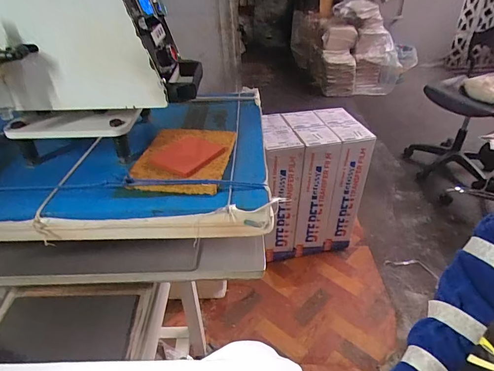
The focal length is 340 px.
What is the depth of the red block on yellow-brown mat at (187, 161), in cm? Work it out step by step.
Opposite edges: (134, 163), (225, 168)
True size ≈ 14.5 cm
Size in the image = √((225 - 134)² + (168 - 163)²) = 91 px
Depth = focal length × true size / size in the image = 340 × 14.5 / 91 = 54.2 cm
